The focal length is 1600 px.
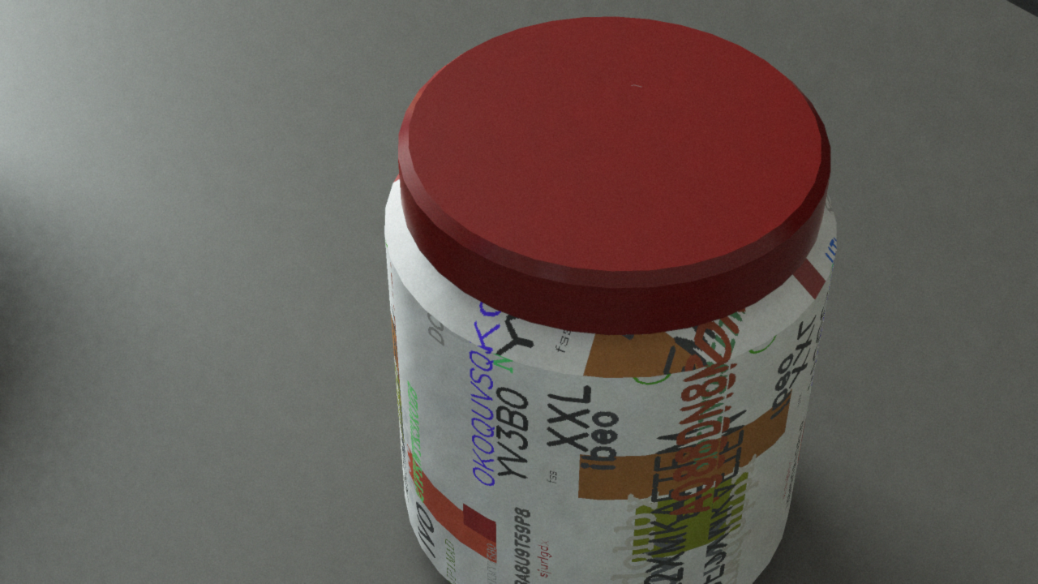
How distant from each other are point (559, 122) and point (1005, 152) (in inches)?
8.16

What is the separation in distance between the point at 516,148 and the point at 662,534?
0.08 metres

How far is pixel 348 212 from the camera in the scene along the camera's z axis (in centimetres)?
43.7

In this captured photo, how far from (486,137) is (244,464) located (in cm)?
12.0

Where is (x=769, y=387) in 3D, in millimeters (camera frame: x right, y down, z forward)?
(46, 17, 293)

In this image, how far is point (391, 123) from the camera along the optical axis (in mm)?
466

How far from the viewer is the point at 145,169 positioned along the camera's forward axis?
45.1 centimetres

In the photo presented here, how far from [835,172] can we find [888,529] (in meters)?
0.13

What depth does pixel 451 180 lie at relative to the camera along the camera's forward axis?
0.28m

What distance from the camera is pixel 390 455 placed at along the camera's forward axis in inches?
14.72

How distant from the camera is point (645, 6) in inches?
20.11

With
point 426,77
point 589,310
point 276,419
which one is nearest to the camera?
point 589,310

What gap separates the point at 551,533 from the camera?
308mm

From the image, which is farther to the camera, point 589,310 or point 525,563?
point 525,563

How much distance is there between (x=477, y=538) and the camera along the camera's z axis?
1.052 feet

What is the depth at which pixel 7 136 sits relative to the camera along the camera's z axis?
462 mm

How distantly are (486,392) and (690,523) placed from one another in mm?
51

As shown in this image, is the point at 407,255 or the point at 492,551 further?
the point at 492,551

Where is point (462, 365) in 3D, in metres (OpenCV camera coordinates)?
(-0.010, 0.013, 0.289)

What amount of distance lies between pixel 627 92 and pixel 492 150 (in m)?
0.03

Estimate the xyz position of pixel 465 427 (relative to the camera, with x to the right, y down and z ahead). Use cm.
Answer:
(-1.0, 2.5, 30.0)

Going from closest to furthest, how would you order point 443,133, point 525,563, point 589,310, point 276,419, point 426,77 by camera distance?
point 589,310 < point 443,133 < point 525,563 < point 276,419 < point 426,77

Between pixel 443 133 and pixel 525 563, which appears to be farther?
pixel 525 563
